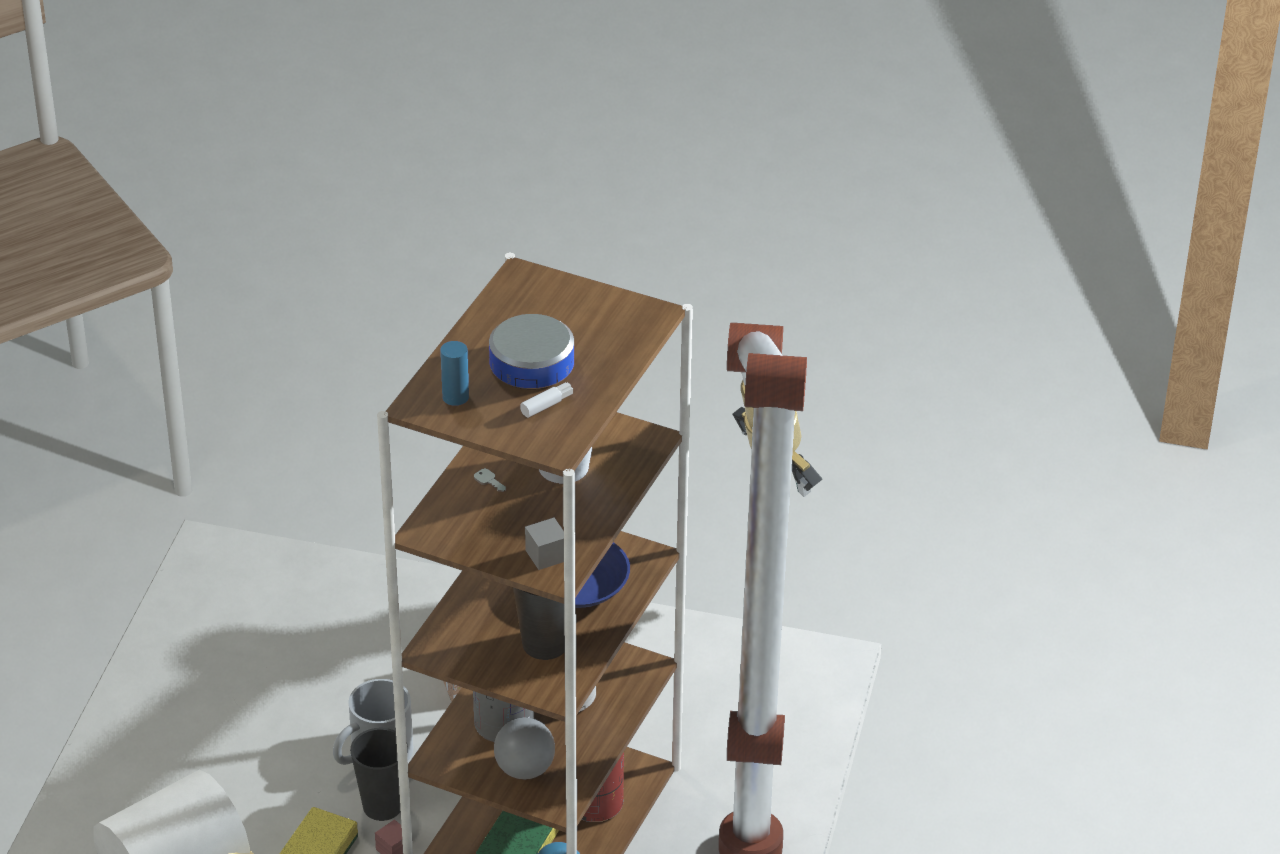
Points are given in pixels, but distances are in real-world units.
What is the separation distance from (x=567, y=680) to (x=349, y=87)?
2.871 m

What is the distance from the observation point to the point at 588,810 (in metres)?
3.595

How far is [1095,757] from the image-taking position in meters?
4.617

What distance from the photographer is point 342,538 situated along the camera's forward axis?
16.276 feet

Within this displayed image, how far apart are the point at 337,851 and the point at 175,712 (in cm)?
32.0

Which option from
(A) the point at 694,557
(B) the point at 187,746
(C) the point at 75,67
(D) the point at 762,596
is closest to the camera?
(D) the point at 762,596

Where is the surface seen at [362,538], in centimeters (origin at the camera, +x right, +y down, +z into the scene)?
(-43.8, 17.6, 496.1)

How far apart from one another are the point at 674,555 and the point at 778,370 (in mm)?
323

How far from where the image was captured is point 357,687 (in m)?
3.670

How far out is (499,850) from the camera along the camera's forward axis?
11.622 ft

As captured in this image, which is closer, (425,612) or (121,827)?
(121,827)

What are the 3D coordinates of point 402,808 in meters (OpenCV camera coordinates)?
(-0.262, 0.421, 3.471)

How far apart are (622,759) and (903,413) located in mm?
1741

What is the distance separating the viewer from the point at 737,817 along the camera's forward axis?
3.538 metres

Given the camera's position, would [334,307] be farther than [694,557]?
Yes

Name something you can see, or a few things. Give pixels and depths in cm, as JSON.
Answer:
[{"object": "ball", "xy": [524, 748], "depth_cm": 338.6}, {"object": "cup", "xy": [377, 772], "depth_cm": 355.5}]

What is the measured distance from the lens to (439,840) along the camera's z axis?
11.774 ft

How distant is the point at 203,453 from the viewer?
5112 mm
